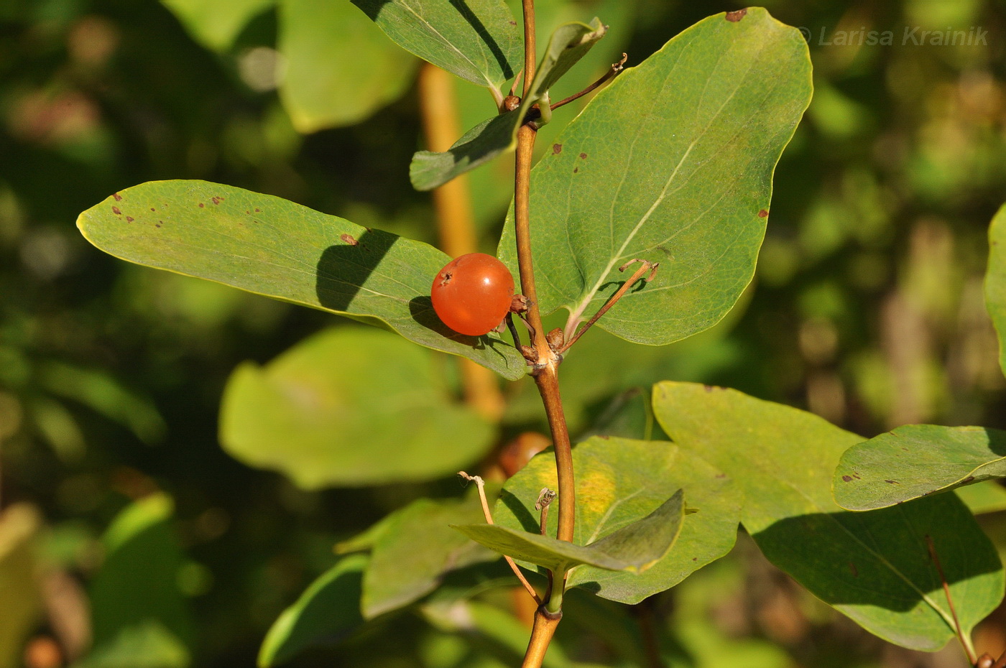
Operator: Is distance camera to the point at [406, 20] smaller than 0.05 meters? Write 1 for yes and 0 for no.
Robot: 0
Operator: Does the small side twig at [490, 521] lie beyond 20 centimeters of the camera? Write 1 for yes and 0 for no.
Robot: 0
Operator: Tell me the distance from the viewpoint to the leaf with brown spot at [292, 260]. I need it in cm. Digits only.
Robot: 11.5
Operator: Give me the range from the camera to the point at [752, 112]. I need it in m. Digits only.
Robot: 0.122
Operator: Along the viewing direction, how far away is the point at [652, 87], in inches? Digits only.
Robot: 4.9
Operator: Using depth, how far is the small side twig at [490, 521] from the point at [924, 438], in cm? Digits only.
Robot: 4.2
